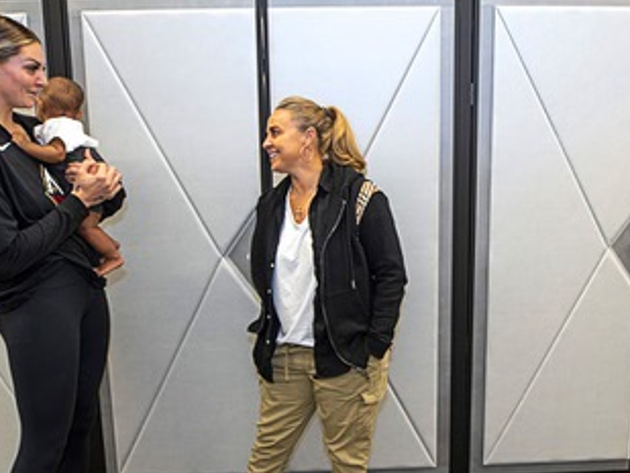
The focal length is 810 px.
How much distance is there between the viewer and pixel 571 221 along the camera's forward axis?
9.80ft

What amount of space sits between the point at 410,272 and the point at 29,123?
1.38 meters

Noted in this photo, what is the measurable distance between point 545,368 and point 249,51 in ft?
5.34

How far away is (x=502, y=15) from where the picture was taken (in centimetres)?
287

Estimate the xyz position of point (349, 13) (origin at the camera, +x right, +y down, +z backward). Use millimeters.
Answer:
(128, -787, -2910)

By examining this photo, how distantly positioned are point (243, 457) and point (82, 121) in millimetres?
1395

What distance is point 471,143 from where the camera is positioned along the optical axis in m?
2.96

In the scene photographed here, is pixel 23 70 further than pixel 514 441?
No

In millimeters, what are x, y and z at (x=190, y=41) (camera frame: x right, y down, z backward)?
(-426, -680, -2958)

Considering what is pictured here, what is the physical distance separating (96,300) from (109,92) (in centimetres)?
79

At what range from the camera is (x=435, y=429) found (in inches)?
123

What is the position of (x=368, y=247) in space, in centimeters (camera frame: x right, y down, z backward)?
(17, 4, -262)

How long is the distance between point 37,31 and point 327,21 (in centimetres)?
101

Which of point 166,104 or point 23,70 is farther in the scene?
point 166,104

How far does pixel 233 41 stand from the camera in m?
2.95

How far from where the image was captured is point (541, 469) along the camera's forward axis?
3.15 meters

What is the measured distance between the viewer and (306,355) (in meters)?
2.72

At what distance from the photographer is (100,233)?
2653 mm

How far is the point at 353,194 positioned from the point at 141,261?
937 mm

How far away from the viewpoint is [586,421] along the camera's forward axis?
3.12 meters
